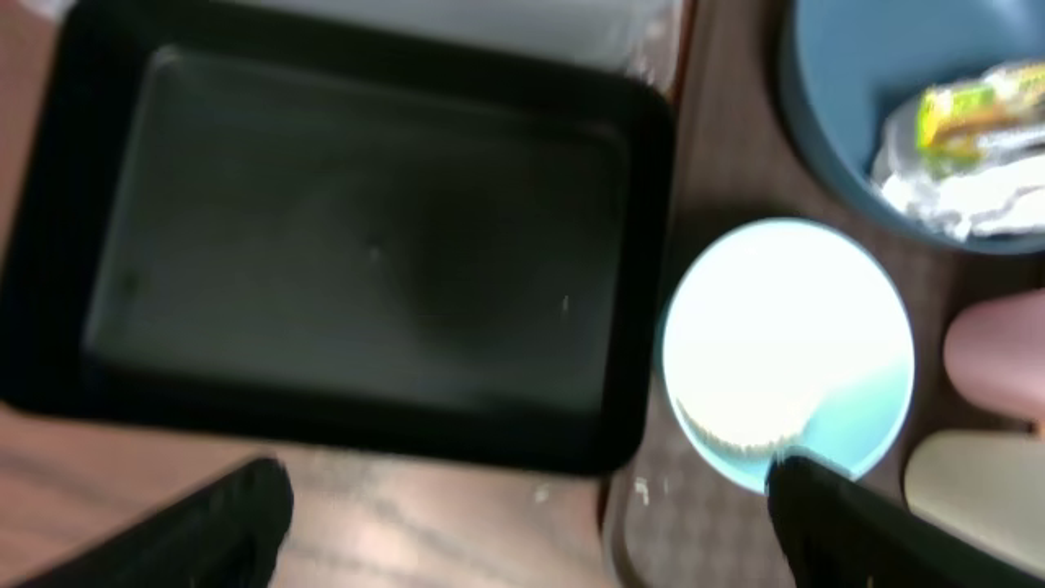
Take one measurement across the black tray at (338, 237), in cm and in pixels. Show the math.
Actual size ≈ 27.2 cm
Opposite edges: (23, 195), (659, 267)
Apparent size = √((659 - 23)² + (267 - 195)²) = 640 px
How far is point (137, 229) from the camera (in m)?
0.253
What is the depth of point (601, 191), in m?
0.281
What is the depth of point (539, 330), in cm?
27.1
